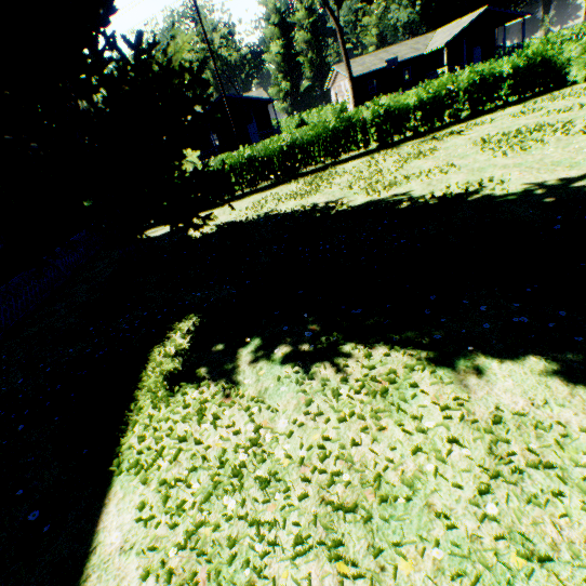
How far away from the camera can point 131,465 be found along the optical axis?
147 inches

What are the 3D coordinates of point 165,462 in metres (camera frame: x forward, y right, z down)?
(3.77, -1.44, 1.92)

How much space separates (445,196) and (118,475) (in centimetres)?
896

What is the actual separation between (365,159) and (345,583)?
16362 millimetres

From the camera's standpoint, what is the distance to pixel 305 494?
298 centimetres

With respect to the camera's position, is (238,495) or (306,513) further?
(238,495)

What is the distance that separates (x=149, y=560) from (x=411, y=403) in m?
2.83

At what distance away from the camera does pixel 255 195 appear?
56.4ft

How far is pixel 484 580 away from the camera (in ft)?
7.29

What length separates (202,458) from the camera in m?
3.66

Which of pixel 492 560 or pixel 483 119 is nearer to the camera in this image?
pixel 492 560

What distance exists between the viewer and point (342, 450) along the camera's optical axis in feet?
10.9

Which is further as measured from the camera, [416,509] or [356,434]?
[356,434]

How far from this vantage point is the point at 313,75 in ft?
267

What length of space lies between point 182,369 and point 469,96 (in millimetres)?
20583

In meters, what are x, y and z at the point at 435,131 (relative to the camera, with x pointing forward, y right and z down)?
(18.31, 7.17, -8.17)

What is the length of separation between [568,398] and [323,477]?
2338 mm

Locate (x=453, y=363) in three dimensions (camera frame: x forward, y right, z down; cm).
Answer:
(396, 180, 81)

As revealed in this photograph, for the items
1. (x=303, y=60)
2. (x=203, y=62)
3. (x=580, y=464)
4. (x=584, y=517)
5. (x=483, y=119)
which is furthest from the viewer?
(x=303, y=60)

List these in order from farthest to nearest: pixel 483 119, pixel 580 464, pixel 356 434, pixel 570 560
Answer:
1. pixel 483 119
2. pixel 356 434
3. pixel 580 464
4. pixel 570 560

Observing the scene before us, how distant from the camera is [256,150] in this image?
57.9 ft

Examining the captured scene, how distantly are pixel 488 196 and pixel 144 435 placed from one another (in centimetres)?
850

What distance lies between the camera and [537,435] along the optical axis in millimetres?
2987
